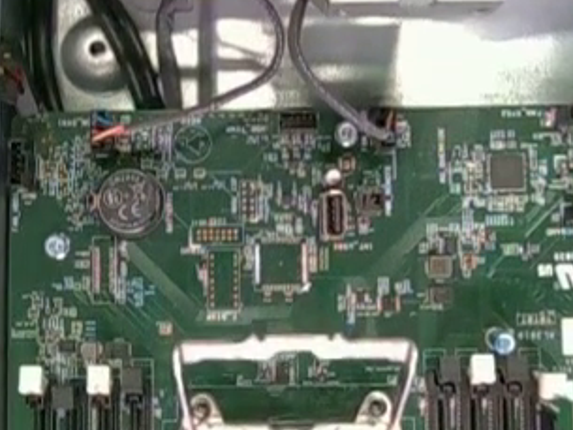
For the log: distance between the surface at <154, 355> and the surface at <226, 314>? Answer: 1.0 inches or so.
What's the camera's distance to the surface at <480, 130>? Answer: Maybe 9.6 inches.
Please tell me the depth of the surface at <154, 355> as seen from the camera. Answer: The camera is 9.4 inches from the surface at <154, 355>.
Between the surface at <273, 166> and the surface at <480, 130>, how far is it? Answer: I get 2.7 inches.
How far is the surface at <545, 194> from where the picture was taken? Answer: The camera is 9.6 inches from the surface at <545, 194>.
